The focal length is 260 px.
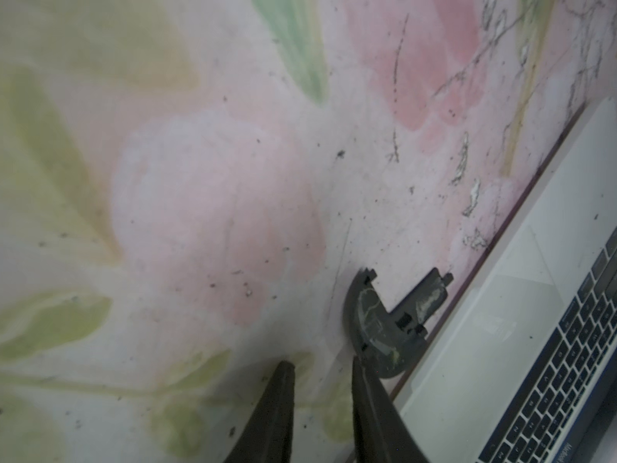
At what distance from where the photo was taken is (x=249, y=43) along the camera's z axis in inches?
2.85

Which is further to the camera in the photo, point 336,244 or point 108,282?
point 336,244

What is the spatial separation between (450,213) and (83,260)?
13.3cm

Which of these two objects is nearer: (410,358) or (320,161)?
(320,161)

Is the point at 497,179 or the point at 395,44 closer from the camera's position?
the point at 395,44

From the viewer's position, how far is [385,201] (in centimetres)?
10.1

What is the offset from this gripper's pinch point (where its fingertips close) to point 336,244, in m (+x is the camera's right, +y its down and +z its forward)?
(0.005, -0.044, 0.000)

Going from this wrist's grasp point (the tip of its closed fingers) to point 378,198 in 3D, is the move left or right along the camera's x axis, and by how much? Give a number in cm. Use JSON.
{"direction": "right", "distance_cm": 2.2}

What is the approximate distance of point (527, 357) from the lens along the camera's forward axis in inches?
6.15

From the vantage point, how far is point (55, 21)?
0.191ft

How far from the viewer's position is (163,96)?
0.223ft

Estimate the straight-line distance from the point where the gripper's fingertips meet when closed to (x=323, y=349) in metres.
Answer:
0.01

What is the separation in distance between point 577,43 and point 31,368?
0.25 metres

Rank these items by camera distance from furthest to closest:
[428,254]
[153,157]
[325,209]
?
1. [428,254]
2. [325,209]
3. [153,157]

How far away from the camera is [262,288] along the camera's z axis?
8.9 cm

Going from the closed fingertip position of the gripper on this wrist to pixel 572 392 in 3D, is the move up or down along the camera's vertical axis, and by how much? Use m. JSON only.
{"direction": "down", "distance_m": 0.069}

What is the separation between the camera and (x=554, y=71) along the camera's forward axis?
0.12 meters

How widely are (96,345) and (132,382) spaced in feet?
0.05

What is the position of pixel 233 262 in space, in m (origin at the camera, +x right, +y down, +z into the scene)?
(-0.023, 0.009, 0.084)

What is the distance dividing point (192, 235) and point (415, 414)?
125 mm

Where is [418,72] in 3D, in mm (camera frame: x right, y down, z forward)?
(42, -56, 95)

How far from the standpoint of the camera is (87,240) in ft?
0.23

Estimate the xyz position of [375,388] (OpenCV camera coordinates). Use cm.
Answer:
(2.0, 4.4, 7.7)

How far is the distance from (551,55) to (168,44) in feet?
0.56

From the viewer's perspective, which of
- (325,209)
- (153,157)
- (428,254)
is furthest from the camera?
(428,254)

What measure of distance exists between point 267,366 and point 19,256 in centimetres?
7.4

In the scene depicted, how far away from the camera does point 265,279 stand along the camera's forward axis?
3.50 inches
